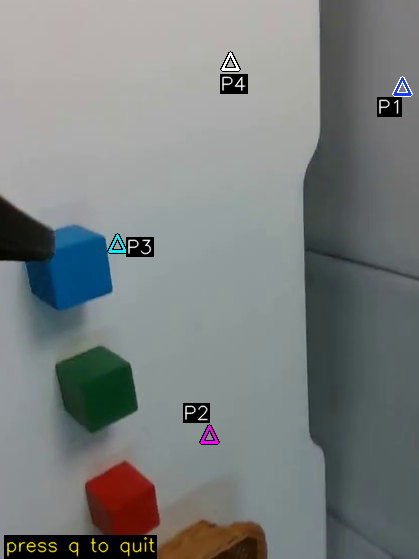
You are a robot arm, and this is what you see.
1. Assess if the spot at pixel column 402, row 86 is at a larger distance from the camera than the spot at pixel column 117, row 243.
Yes
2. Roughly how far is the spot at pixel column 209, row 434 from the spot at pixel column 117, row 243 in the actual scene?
261 mm
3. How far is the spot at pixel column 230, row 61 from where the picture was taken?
602 mm
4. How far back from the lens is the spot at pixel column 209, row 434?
694 mm
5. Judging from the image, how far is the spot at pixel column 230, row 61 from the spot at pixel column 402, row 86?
194 mm
